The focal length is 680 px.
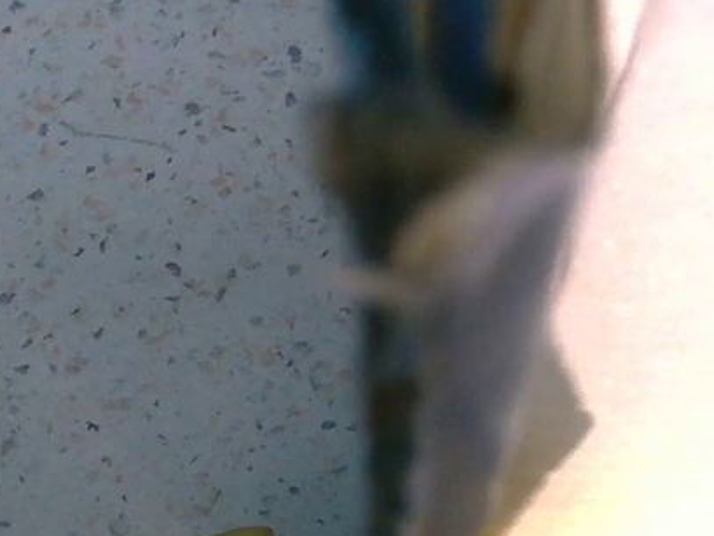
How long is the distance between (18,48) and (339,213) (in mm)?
87

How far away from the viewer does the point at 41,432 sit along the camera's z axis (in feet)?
0.44

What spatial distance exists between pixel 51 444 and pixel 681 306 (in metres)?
0.13

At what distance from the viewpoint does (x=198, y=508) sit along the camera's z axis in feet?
0.42

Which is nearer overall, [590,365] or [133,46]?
[590,365]

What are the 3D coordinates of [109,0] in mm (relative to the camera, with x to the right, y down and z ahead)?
(-59, -64, 166)

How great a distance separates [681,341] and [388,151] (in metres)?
0.07

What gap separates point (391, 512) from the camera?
128 mm

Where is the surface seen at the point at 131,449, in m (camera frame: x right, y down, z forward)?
(-0.045, 0.036, 0.132)

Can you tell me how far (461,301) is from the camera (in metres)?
0.14

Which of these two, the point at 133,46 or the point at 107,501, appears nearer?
the point at 107,501

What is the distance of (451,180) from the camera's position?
0.14 m

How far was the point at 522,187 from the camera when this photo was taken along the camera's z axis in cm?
14.1

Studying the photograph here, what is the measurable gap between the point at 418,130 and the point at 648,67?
0.06m

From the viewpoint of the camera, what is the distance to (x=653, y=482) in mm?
130

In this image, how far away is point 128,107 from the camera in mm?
157

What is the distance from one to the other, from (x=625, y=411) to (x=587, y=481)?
1.6cm

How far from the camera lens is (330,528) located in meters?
0.13

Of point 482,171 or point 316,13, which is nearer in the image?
point 482,171

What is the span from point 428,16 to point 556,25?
0.091ft

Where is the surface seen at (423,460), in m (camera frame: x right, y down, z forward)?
(0.013, 0.038, 0.132)
